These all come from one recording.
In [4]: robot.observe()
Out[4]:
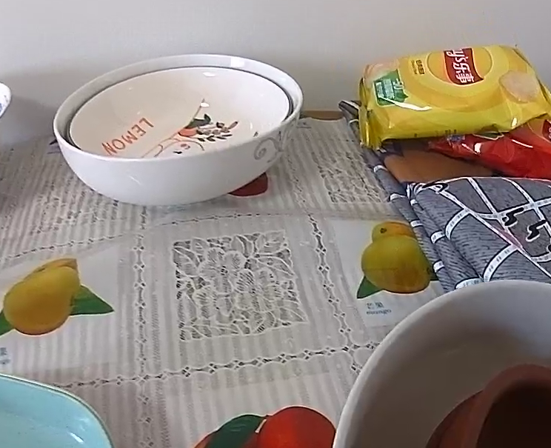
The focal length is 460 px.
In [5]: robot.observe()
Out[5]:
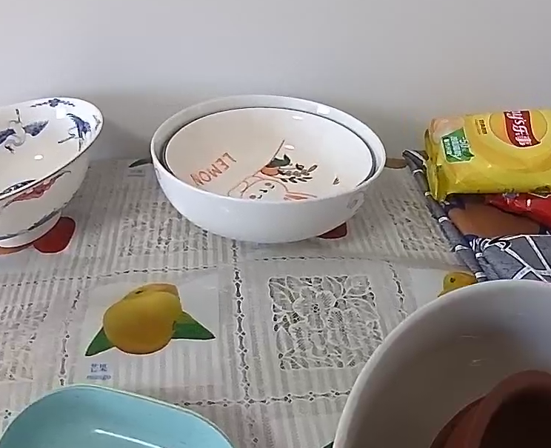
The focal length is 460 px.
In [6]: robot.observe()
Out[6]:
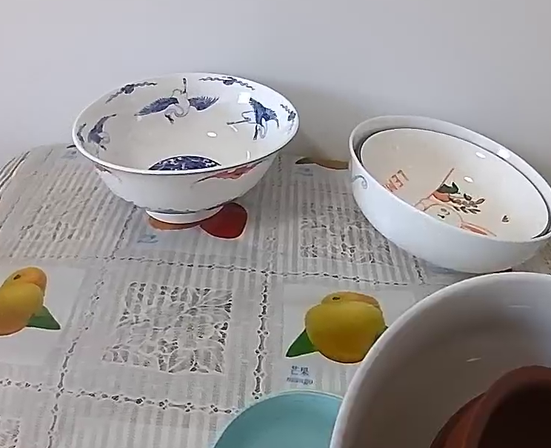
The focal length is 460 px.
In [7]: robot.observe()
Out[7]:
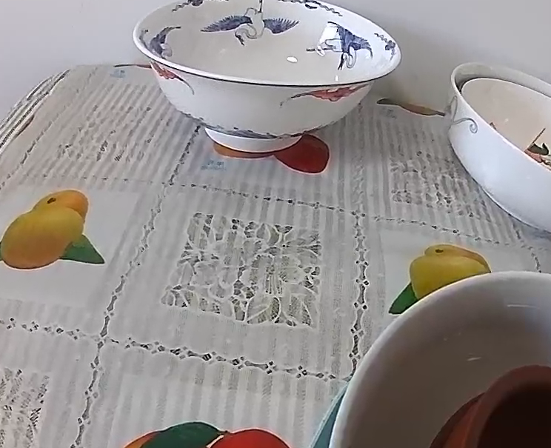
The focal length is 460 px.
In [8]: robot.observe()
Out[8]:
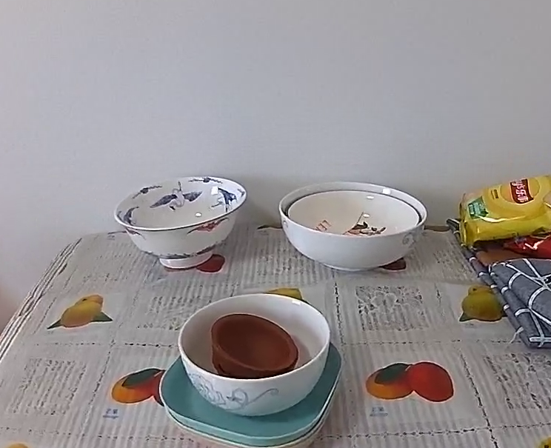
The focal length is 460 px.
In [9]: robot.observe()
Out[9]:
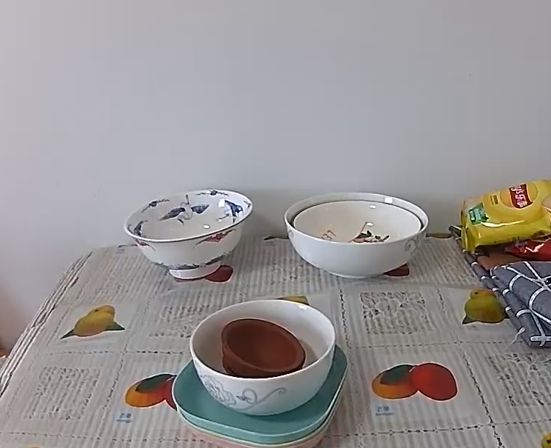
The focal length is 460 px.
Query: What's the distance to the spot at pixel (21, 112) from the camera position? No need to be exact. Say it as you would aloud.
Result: Sixty-eight centimetres
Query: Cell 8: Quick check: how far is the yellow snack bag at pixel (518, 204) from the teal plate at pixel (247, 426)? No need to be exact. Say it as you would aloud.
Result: Forty-nine centimetres
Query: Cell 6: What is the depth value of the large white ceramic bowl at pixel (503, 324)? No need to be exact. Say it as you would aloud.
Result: Twelve centimetres
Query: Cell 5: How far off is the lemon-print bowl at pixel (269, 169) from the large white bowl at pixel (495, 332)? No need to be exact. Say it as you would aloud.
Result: Thirty-five centimetres
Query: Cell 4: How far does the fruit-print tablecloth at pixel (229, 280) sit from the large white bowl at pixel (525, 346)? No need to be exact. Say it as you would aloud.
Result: Twenty centimetres
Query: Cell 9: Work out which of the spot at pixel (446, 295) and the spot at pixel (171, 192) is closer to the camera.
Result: The spot at pixel (446, 295)
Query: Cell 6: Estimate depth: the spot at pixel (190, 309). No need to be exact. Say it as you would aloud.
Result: Thirty-one centimetres
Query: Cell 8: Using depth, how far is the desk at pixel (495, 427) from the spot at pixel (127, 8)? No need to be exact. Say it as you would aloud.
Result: Seventy-one centimetres
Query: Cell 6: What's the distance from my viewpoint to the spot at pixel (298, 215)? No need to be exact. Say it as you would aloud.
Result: Forty centimetres
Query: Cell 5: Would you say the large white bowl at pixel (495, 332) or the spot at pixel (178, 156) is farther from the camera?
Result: The spot at pixel (178, 156)
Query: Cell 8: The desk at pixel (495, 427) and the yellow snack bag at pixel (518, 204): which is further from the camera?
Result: The yellow snack bag
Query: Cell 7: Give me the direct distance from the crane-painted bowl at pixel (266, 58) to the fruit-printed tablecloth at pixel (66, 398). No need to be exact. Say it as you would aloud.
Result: Thirty centimetres
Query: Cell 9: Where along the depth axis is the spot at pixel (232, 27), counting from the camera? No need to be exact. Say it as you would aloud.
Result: Sixty-four centimetres
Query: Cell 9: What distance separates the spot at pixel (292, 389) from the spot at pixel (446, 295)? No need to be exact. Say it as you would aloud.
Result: Thirty centimetres
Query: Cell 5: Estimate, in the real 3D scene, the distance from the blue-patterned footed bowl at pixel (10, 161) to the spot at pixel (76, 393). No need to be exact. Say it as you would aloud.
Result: Thirty centimetres
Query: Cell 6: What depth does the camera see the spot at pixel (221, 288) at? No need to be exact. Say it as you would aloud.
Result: Thirty-two centimetres
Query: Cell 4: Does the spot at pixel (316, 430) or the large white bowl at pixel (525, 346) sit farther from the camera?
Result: The spot at pixel (316, 430)
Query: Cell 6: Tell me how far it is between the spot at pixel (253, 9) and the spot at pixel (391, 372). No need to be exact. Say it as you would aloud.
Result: Thirty-nine centimetres
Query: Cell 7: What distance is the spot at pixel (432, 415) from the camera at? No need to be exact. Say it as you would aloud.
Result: Eleven centimetres
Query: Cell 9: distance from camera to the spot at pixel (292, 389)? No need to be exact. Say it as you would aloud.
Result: Thirty-two centimetres
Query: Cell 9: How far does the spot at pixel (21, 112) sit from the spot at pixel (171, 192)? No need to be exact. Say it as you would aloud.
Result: Thirty-one centimetres
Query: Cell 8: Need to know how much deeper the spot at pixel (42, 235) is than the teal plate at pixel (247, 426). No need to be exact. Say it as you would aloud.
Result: Forty-three centimetres
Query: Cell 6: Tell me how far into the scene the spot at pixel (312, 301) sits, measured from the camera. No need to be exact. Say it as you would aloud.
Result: Thirty-two centimetres
